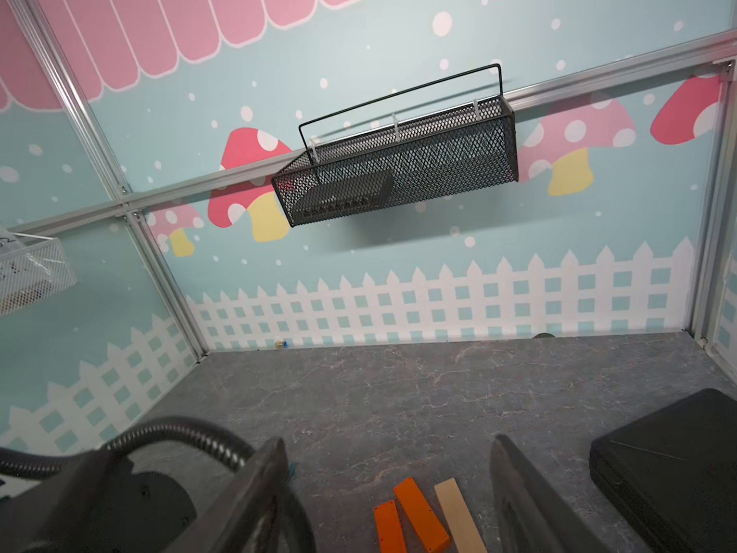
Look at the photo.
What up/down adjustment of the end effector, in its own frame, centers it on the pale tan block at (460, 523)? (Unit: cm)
33 centimeters down.

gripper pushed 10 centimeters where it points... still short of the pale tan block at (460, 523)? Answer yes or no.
Yes.

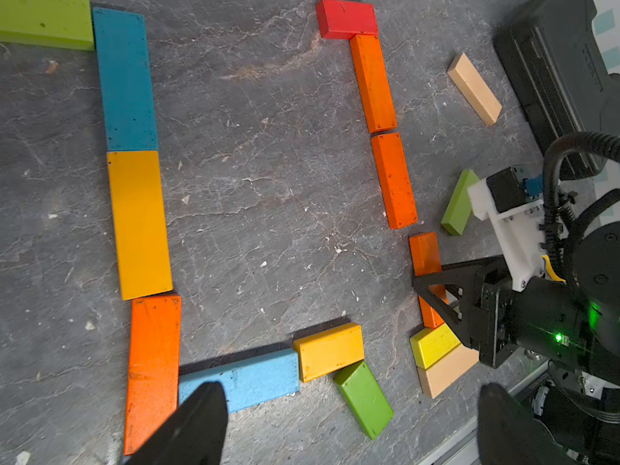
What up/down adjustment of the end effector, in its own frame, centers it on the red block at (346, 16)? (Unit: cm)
9 centimeters up.

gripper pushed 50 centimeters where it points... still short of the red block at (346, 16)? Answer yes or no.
No.

